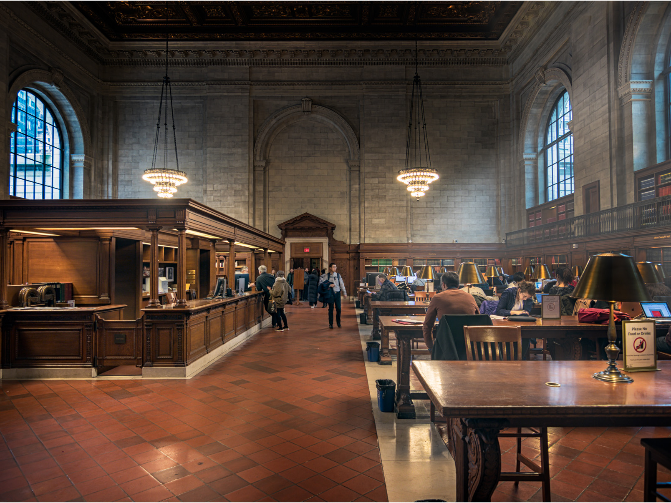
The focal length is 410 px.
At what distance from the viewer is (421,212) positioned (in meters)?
17.3

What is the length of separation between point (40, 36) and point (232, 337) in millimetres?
13120

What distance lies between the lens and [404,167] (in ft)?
55.9

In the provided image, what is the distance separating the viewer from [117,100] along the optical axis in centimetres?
1689

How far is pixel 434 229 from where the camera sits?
17289mm

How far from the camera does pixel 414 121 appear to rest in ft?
56.3

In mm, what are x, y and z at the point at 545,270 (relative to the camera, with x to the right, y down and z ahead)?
(3626, 337, 7220)

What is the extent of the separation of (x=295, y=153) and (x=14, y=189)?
33.1ft

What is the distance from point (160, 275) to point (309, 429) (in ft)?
22.4

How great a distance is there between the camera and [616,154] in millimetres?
11027

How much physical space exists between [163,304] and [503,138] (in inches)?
608

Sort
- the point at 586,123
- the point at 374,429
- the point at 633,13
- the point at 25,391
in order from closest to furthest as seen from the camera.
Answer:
the point at 374,429 < the point at 25,391 < the point at 633,13 < the point at 586,123

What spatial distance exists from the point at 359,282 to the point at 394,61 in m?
9.23

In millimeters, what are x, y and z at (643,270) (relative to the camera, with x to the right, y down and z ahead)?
(2649, 160, 3614)

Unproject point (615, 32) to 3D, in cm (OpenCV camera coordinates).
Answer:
(721, -565, 1081)

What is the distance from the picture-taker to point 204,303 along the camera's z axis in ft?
20.8

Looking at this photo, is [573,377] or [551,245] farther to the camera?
[551,245]

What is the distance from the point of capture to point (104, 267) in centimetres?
675

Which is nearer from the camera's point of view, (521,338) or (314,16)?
(521,338)

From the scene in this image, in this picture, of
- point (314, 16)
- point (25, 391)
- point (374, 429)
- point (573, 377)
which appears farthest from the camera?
point (314, 16)

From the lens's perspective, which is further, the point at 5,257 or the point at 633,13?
the point at 633,13

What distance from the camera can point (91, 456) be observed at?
3012 mm

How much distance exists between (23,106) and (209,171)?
6429mm
